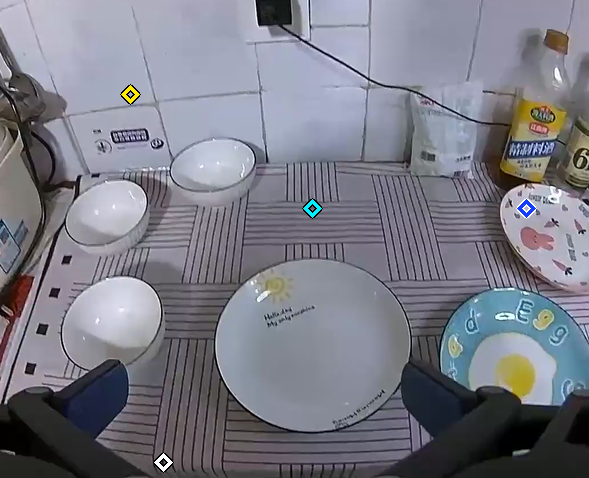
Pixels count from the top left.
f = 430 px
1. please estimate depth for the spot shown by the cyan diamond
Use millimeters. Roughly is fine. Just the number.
594
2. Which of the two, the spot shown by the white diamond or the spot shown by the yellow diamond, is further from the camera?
spot shown by the yellow diamond
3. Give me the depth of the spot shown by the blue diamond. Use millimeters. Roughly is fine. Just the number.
560
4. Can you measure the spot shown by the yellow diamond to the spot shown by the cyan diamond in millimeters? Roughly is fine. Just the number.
301
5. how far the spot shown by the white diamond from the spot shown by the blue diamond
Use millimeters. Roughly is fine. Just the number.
564
